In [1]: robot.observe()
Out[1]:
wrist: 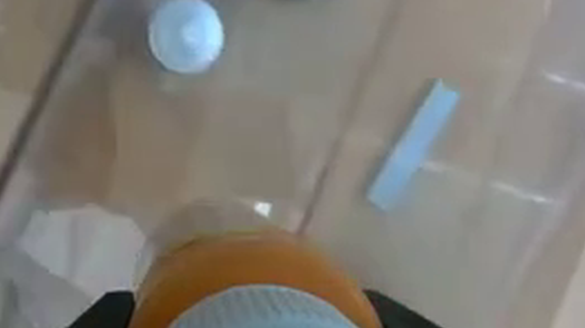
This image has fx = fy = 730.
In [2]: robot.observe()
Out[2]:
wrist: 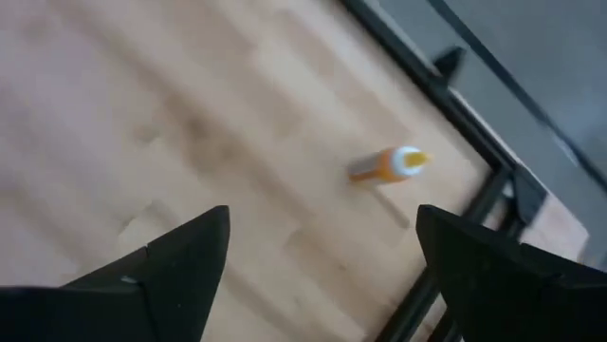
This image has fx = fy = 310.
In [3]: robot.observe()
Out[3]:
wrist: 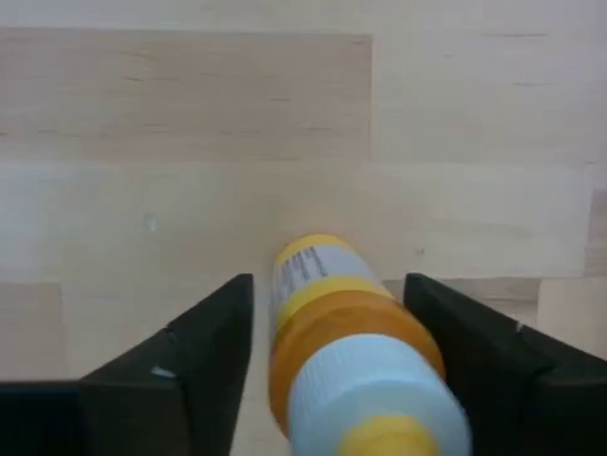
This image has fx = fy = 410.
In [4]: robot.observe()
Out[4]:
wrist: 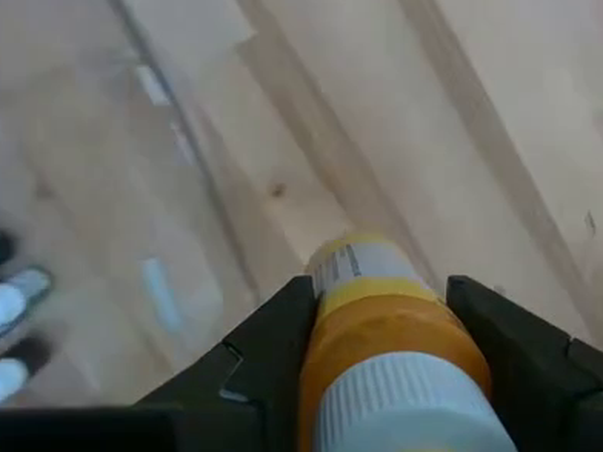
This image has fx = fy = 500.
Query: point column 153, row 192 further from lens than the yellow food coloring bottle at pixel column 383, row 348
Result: Yes
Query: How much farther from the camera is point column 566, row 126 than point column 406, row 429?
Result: How much farther point column 566, row 126 is than point column 406, row 429 from the camera: 19.8 centimetres.
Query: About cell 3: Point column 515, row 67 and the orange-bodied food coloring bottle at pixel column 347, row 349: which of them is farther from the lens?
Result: Looking at point column 515, row 67 and the orange-bodied food coloring bottle at pixel column 347, row 349, the one further back is point column 515, row 67.
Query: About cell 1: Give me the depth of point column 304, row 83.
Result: From where the picture was taken, point column 304, row 83 is about 21.9 centimetres away.
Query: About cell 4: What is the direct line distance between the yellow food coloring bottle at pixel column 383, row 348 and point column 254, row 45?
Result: From the yellow food coloring bottle at pixel column 383, row 348 to point column 254, row 45 it is 21.1 centimetres.
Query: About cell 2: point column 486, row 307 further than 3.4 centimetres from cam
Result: Yes
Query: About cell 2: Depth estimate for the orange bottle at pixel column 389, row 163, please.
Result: Looking through the camera, the orange bottle at pixel column 389, row 163 is about 28.2 centimetres away.
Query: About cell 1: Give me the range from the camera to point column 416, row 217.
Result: The depth of point column 416, row 217 is 23.5 centimetres.
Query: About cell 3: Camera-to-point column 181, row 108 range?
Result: The camera sees point column 181, row 108 at a depth of 14.4 centimetres.
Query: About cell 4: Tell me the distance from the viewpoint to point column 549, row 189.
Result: Point column 549, row 189 appears at a camera distance of 26.7 centimetres.
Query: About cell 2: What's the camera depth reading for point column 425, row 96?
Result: The depth of point column 425, row 96 is 40.8 centimetres.
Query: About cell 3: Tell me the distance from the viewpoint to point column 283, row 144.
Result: The distance from the camera to point column 283, row 144 is 14.8 centimetres.
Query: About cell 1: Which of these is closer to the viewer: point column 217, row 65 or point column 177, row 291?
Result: In the depth comparison of point column 217, row 65 and point column 177, row 291, the closer one is point column 177, row 291.
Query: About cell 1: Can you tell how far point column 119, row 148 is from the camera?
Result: From where the picture was taken, point column 119, row 148 is about 20.8 centimetres away.
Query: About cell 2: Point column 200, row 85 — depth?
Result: The distance from the camera to point column 200, row 85 is 33.5 centimetres.
